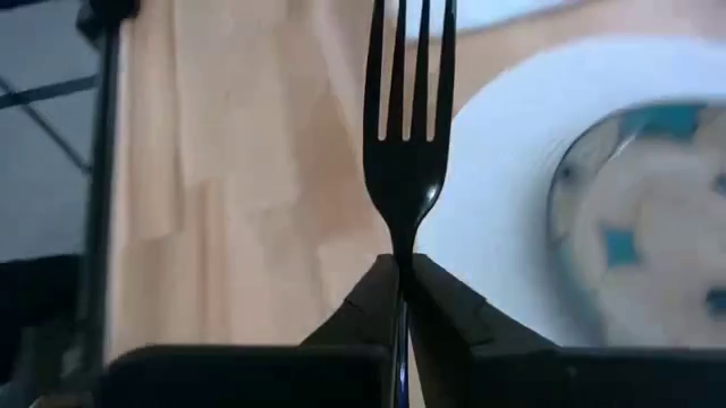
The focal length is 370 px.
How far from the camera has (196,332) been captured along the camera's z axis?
0.749 ft

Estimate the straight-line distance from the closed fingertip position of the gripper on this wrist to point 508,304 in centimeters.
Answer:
14.5

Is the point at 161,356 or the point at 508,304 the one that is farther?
the point at 508,304

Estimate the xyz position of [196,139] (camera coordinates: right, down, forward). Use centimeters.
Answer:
(-13.4, -5.3, 29.4)

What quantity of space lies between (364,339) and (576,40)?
35.9 cm

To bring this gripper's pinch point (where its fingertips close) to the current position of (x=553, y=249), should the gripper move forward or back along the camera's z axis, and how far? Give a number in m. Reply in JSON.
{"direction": "forward", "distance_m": 0.118}

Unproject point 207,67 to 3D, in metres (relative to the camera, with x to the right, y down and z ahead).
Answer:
(-0.141, -0.124, 0.329)

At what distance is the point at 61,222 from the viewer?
3.692 feet

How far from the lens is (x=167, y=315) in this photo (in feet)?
0.767

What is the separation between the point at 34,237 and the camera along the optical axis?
3.634 ft

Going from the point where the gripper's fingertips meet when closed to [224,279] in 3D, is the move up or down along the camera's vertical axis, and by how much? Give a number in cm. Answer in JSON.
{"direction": "down", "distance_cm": 3.0}

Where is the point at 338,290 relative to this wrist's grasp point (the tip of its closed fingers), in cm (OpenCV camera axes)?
(-2.7, 3.5, 12.6)

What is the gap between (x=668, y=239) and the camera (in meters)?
0.230

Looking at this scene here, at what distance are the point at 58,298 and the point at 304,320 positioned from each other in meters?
0.169

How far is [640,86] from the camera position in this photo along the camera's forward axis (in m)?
0.290

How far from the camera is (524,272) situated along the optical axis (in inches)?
9.14

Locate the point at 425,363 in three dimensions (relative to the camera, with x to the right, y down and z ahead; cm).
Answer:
(1.3, 3.5, 8.1)

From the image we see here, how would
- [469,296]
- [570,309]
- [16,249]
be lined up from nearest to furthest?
[469,296] → [570,309] → [16,249]

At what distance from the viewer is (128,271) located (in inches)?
9.78

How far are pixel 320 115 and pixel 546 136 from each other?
174 mm

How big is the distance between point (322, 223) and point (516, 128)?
163 millimetres

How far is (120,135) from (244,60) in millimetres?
121

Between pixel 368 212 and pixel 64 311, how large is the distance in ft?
0.686

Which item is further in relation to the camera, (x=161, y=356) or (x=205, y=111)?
(x=205, y=111)

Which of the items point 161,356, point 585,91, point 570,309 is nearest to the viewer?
point 161,356

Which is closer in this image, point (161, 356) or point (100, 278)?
point (161, 356)

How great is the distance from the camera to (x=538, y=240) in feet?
0.788
